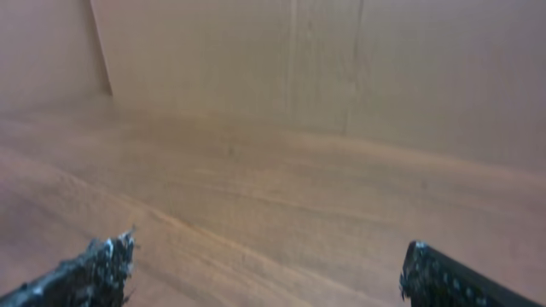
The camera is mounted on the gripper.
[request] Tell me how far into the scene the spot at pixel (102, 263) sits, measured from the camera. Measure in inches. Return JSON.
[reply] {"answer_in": 3.0}
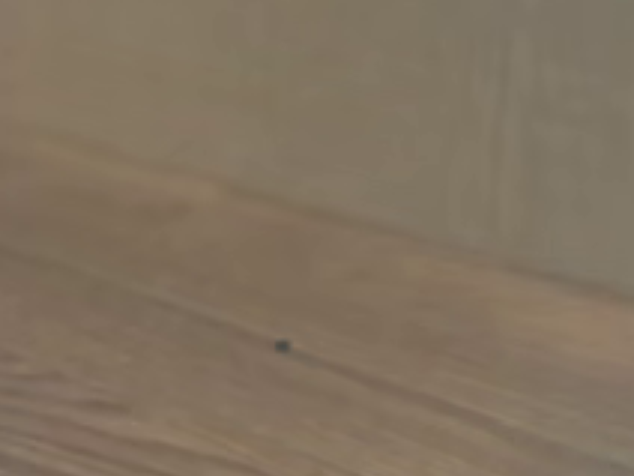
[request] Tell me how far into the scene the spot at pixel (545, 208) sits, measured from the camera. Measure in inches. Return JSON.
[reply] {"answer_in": 24.1}
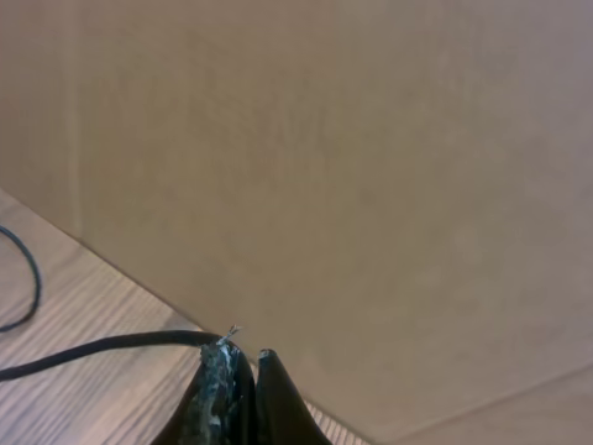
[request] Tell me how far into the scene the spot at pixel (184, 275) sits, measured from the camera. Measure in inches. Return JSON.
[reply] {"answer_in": 14.5}
